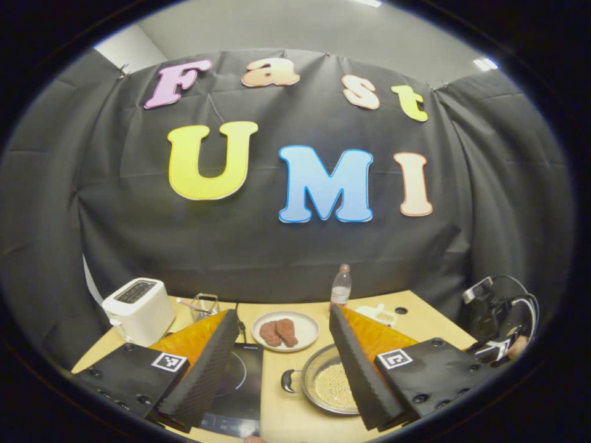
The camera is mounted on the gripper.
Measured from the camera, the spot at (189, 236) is 64.7 centimeters away.
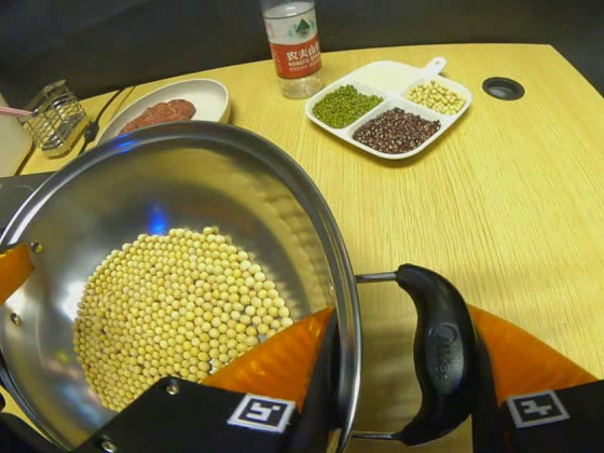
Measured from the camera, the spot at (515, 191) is 26.0 centimeters away.
